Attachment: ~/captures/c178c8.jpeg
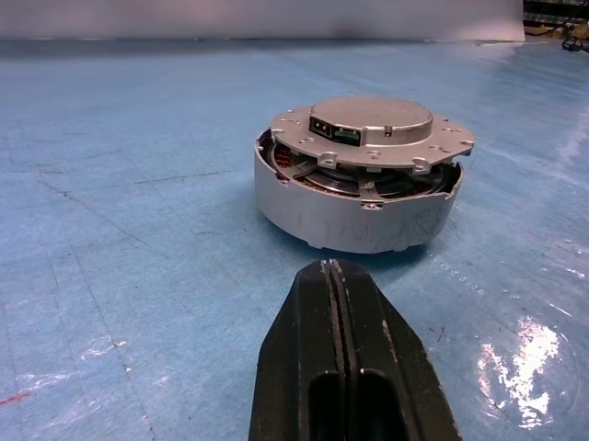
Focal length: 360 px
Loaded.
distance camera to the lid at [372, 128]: 140 millimeters
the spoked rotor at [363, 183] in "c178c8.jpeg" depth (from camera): 138 millimeters
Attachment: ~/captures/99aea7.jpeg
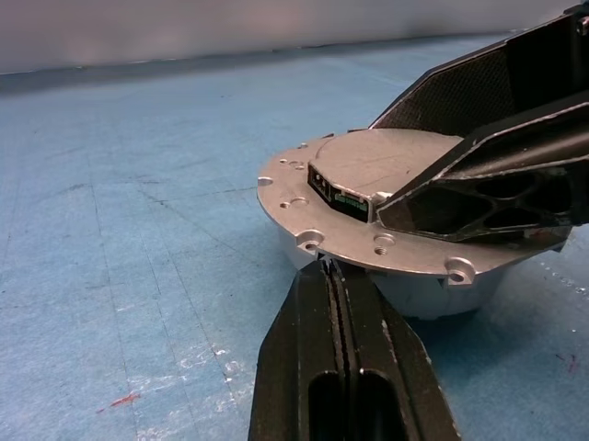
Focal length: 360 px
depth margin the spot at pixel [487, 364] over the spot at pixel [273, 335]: 36 millimeters
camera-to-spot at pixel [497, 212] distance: 83 millimeters
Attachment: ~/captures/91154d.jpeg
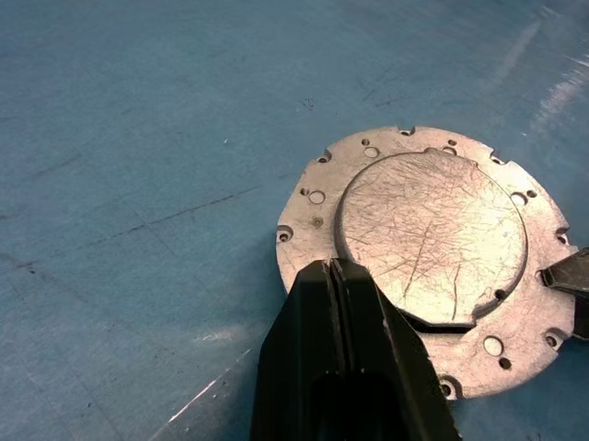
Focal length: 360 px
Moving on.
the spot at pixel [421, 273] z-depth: 100 millimeters
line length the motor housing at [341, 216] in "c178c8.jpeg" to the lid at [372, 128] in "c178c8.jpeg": 37 millimeters
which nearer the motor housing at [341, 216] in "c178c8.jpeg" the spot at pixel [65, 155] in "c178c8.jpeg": the motor housing at [341, 216] in "c178c8.jpeg"
